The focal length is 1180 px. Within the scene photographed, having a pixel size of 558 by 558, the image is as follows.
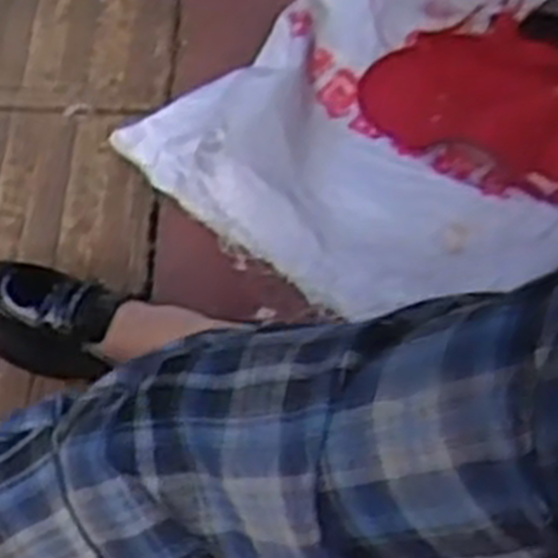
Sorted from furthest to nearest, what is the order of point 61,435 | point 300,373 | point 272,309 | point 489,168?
point 489,168 > point 272,309 > point 61,435 > point 300,373

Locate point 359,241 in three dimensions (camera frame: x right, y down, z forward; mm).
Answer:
(83, -38, 1222)

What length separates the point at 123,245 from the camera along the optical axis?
123.1cm

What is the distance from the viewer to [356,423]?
0.371 meters

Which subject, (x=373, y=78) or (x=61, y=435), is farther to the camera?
(x=373, y=78)

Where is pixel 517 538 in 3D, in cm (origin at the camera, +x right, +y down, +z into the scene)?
(7.0, 7.6, 34.4)

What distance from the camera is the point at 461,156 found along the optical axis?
1321 mm

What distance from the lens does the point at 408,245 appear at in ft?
4.042

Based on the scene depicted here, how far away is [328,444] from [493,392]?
2.66 inches

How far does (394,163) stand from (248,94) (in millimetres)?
177

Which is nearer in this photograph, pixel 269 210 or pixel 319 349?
pixel 319 349

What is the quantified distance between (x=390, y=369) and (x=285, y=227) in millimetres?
857

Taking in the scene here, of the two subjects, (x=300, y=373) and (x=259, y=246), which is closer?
(x=300, y=373)

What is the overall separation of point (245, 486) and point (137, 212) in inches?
35.40

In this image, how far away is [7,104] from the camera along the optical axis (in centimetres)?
136.7

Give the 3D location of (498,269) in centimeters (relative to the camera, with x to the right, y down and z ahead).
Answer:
(22.7, -0.9, 123.4)

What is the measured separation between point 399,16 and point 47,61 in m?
0.430

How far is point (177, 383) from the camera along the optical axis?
0.429 meters

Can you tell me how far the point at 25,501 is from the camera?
458 millimetres

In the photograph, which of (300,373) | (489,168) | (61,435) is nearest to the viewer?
(300,373)

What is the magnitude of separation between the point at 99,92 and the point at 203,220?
239 millimetres

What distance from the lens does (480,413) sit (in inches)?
13.10

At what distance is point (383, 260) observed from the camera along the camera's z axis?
3.976 ft
